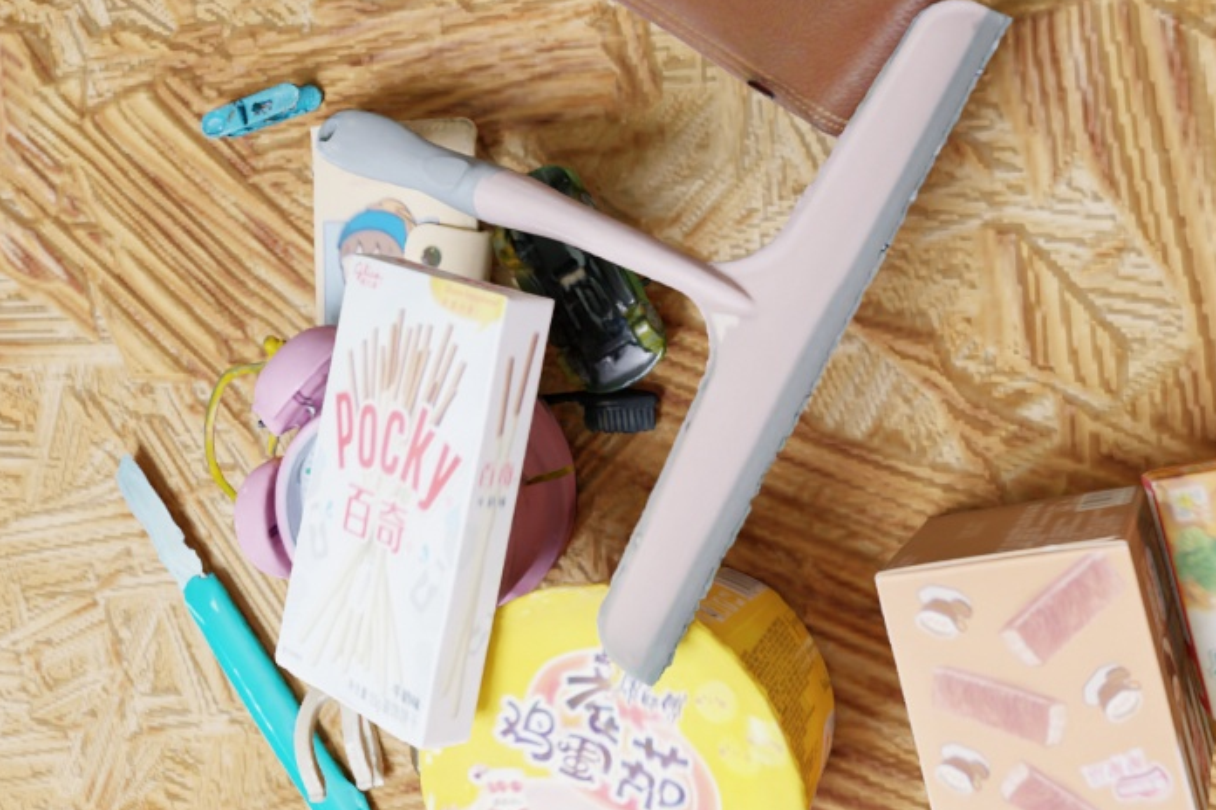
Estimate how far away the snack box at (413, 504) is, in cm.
56.3
